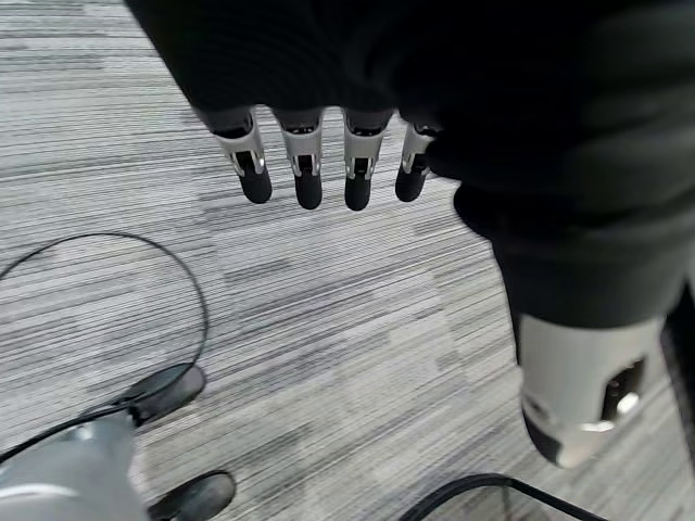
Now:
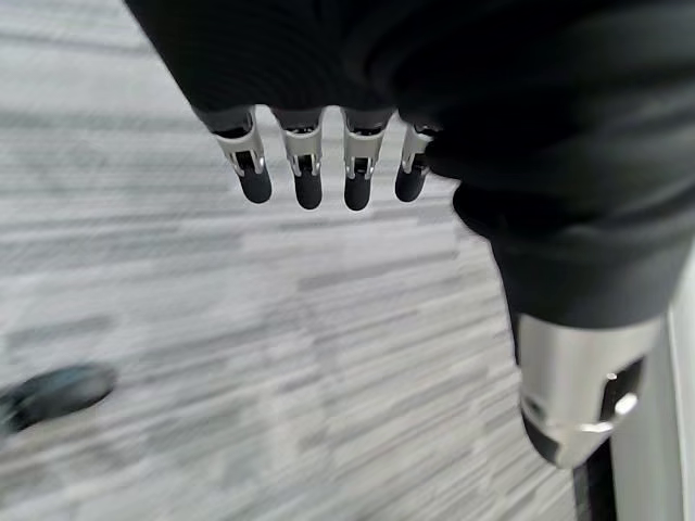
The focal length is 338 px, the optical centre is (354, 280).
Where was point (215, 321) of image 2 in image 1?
[369, 265]
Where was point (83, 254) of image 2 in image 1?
[275, 215]
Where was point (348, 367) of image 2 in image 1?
[471, 302]
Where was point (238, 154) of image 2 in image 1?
on the gripper
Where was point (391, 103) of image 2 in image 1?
on the gripper
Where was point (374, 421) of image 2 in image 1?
[499, 350]
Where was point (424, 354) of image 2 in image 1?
hidden
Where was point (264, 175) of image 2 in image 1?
on the gripper
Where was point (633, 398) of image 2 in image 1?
on the gripper
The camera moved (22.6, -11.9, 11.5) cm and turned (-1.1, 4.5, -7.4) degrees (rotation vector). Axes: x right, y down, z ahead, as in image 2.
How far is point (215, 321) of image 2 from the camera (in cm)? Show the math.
Match in image 1: (369, 265)
Lens distortion: small
With the camera's turn undone = (369, 265) rotated by (1.1, -4.5, 7.4) degrees = (345, 259)
Disparity in x = 345 − 215 = 130 px
Pixels from centre = 345 − 354 = -9 px
Depth = (focal length × move right − pixels from centre × move ahead) ÷ disparity = (338 × 22.6 − (-9) × 11.5) ÷ 130 = (7638.8 − (-103.5)) ÷ 130 = 7742.3 ÷ 130 = 59.6 cm
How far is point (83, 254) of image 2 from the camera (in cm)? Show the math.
Match in image 1: (275, 215)
Lens distortion: small
With the camera's turn undone = (275, 215) rotated by (1.1, -4.5, 7.4) degrees = (256, 195)
Disparity in x = 256 − 83 = 173 px
Pixels from centre = 256 − 354 = -98 px
Depth = (focal length × move right − pixels from centre × move ahead) ÷ disparity = (338 × 22.6 − (-98) × 11.5) ÷ 173 = (7638.8 − (-1127)) ÷ 173 = 8765.8 ÷ 173 = 50.7 cm
